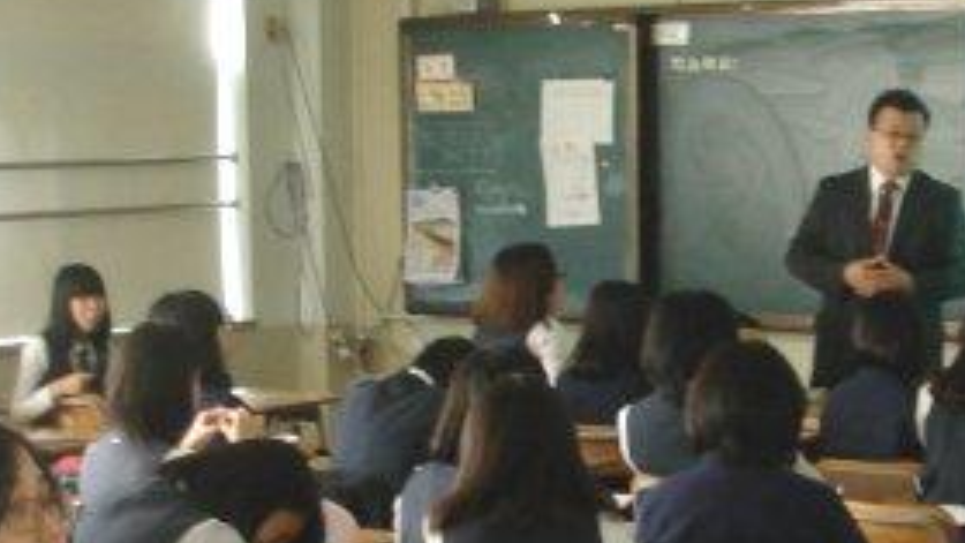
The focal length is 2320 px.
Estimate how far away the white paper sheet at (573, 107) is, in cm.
935.9
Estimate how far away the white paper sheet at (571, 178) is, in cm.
943.0
